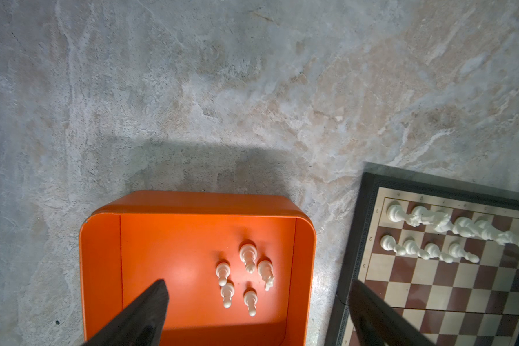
Q: Figure out whether the white pawn seen at column 388, row 242 lies left or right of the hand.
A: right
Q: Along the gripper's forward direction, how far do the fingertips have left to the orange tray seen at column 166, row 235? Roughly is fine. Say it as you would aloud.
A: four inches
Q: How far off are the gripper fingertips from the board seen at column 465, row 301? Roughly is fine. Say it as you would aloud.
A: thirteen inches
Q: Suppose you drive the end effector forward by 8.2 inches. Would you still come up short of the white pawn seen at column 388, row 242? Write 1 for yes and 0 for no.
A: 0
Q: Must the end effector translate rightward to align with the orange tray seen at column 166, row 235? Write 1 for yes and 0 for no.
A: 0
